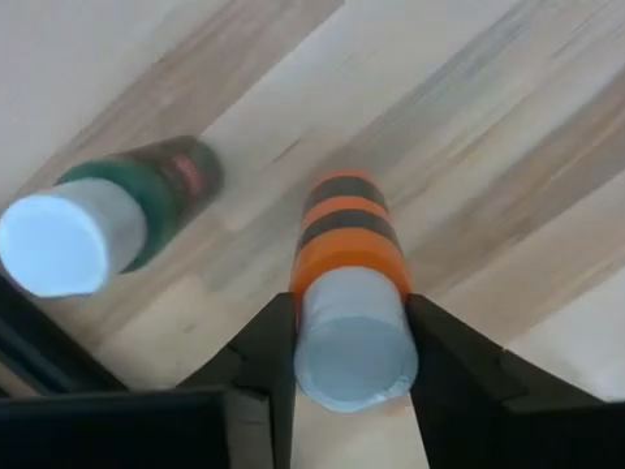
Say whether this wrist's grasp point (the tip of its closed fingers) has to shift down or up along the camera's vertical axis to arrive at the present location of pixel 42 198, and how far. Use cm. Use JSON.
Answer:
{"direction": "up", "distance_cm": 2.8}

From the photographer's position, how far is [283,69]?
175mm

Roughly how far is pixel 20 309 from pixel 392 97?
20.0cm

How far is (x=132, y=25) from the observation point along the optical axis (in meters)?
0.17

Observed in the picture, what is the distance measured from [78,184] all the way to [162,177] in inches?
1.07

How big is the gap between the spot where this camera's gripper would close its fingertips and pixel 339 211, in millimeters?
31

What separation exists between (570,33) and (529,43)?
0.056ft

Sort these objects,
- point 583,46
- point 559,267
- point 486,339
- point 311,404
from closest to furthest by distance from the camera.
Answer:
point 486,339 → point 583,46 → point 559,267 → point 311,404

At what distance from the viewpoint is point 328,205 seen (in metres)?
0.13

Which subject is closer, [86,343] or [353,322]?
[353,322]

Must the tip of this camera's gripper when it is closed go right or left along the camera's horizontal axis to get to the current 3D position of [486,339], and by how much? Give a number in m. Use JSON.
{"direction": "right", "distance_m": 0.020}

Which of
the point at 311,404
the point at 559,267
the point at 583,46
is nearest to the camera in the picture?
the point at 583,46

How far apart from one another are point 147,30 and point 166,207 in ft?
0.30

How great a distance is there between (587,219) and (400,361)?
0.16 m

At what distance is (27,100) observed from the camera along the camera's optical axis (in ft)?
0.59

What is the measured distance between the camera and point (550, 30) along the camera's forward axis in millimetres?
167

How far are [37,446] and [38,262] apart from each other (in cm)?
7.5

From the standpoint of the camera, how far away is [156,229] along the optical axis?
0.12m

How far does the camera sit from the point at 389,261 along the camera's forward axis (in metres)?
0.10

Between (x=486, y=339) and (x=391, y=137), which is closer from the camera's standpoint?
(x=486, y=339)

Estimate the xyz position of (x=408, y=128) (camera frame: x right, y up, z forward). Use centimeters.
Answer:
(4.1, 4.5, 18.0)

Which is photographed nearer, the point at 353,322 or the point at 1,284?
the point at 353,322

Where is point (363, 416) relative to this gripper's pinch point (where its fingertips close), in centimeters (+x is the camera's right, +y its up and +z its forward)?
(1.5, -7.7, 11.6)

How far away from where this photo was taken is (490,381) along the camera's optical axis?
0.07 meters

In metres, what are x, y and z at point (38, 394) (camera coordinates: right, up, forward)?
(-0.136, -0.079, 0.211)

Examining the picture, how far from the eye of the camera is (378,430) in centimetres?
22.7

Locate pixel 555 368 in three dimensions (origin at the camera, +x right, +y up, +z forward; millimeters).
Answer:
(126, -69, 213)
